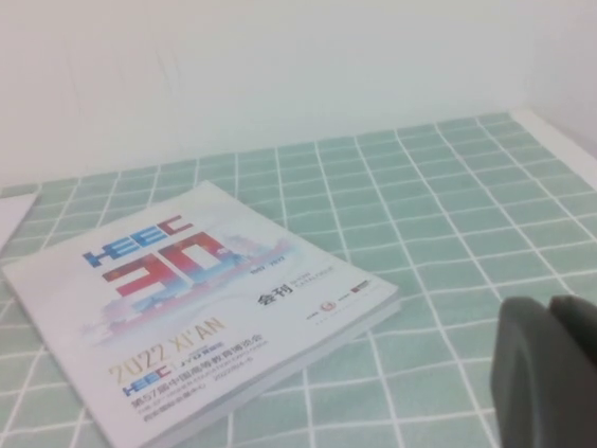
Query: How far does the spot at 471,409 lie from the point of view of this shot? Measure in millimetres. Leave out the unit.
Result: 362
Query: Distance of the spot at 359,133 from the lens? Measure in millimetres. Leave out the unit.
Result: 761
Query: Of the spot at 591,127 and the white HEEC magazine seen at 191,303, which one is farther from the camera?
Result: spot at 591,127
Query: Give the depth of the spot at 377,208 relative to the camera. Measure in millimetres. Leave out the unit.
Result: 592
